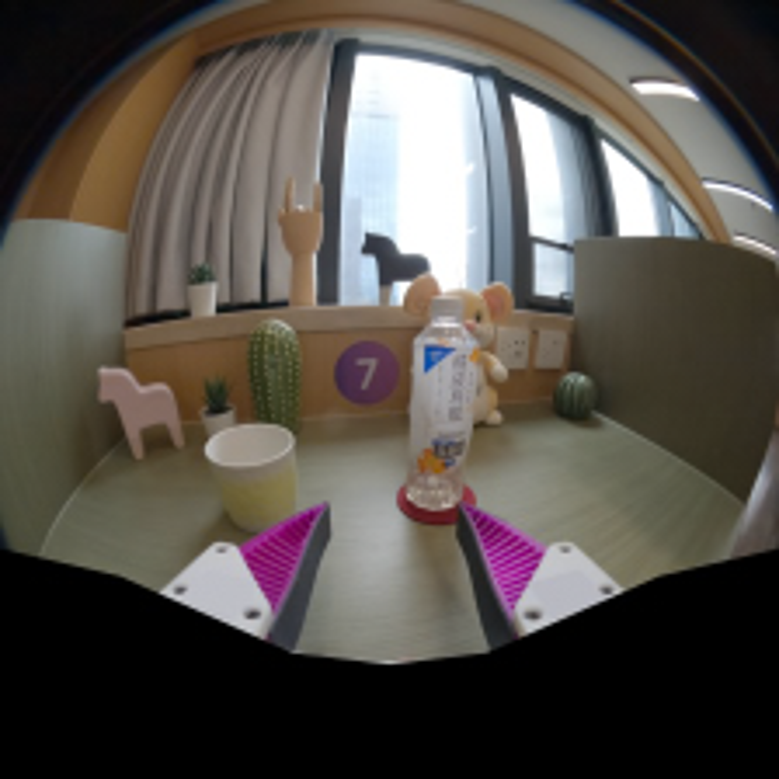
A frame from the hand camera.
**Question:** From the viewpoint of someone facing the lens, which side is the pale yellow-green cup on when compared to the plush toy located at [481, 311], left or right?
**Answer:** Right.

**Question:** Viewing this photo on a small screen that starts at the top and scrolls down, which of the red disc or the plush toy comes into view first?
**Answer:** The plush toy.

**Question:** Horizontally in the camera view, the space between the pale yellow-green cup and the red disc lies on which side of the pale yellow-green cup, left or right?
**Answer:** Right.

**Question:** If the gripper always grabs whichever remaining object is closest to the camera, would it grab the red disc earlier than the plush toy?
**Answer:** Yes.

